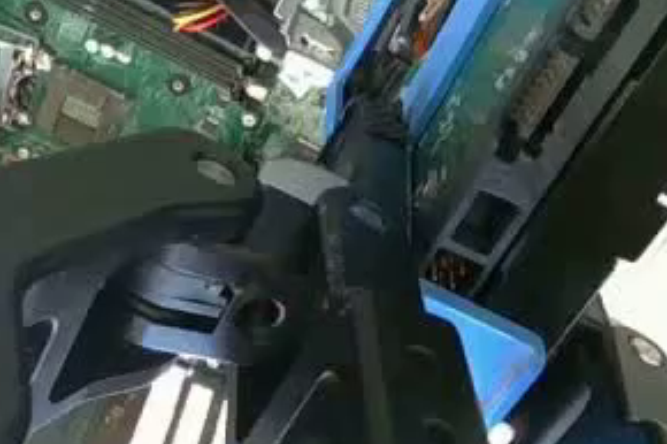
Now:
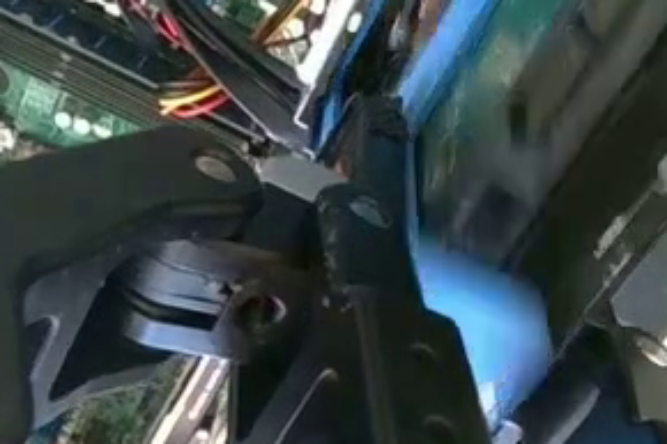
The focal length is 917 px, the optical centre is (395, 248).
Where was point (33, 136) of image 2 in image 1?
[67, 61]
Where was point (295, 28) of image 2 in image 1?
out of view
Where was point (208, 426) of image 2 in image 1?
hidden
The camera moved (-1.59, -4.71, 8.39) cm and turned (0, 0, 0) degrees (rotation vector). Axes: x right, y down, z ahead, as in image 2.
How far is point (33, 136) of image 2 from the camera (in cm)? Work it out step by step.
Match in image 1: (67, 61)
Lens distortion: small
With the camera's turn undone = (67, 61) rotated by (0, 0, 0) degrees = (67, 61)
Disparity in y = 61 − 136 = -75 px
Pixels from centre = 61 − 248 = -187 px
Depth = (focal length × move down − pixels from centre × move ahead) / disparity = (917 × (-4.71) − (-187) × 8.39) / (-75) = (-4319.07 − (-1568.93)) / (-75) = -2750.14 / (-75) = 36.7 cm
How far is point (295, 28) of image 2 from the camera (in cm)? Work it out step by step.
Match in image 1: out of view, so can't triangulate
Depth ≈ 29.4 cm
